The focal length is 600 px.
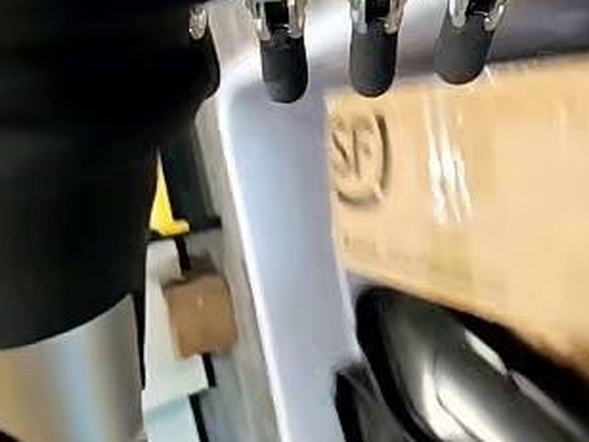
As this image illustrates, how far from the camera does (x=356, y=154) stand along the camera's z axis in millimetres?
397

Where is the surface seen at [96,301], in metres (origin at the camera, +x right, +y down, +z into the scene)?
(-0.023, 0.009, 0.072)

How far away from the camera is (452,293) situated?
1.176 feet

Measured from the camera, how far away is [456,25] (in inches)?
5.99

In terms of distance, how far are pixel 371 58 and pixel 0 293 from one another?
0.425 feet

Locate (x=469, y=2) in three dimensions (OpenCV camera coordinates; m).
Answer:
(0.043, -0.053, 0.141)

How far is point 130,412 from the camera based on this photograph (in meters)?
0.086

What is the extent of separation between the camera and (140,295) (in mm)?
81

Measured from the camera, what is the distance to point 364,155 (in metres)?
0.391

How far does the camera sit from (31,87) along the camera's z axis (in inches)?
2.17

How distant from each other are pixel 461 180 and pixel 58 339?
0.279 meters

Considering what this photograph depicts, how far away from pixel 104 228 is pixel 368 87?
13.0cm

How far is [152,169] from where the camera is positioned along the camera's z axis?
7.0 cm

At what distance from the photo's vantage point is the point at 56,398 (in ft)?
0.248

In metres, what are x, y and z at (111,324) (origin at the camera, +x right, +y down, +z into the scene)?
(-0.022, 0.012, 0.075)

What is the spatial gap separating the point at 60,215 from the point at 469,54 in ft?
0.422

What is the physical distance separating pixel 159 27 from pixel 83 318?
0.034m
